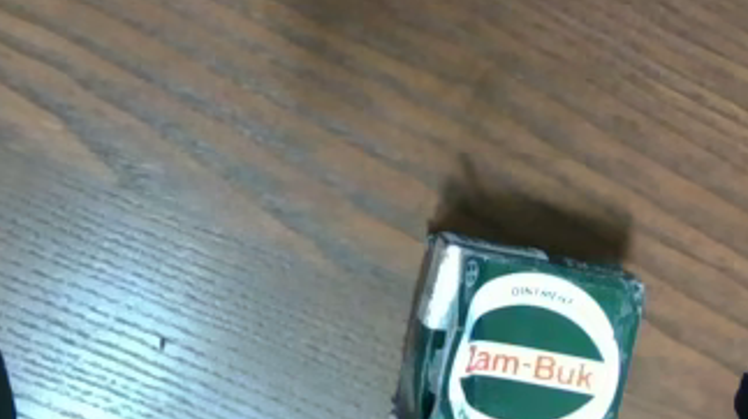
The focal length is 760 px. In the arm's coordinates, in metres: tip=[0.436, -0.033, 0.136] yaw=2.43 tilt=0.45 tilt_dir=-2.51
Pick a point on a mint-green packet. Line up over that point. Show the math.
Mint-green packet: at (526, 320)
Spot straight below the gripper: (317, 222)
Gap right in the image ≈ 0.059 m
Gap up in the image ≈ -0.024 m
Image right, in the arm's axes = (cos(yaw), sin(yaw)) = (cos(2.43), sin(2.43)) = (-0.757, 0.653)
Image up, in the arm's axes = (-sin(yaw), cos(yaw)) = (-0.653, -0.757)
Move = gap right × image right + gap up × image up = 0.059 × (-0.757, 0.653) + (-0.024) × (-0.653, -0.757) = (-0.029, 0.057) m
New position = tip + move = (0.436, -0.033) + (-0.029, 0.057) = (0.407, 0.024) m
Length of the move = √((-0.029)² + 0.057²) = 0.064 m
Lined up before moving (within 0.02 m)? 0.064 ≥ 0.02, so no
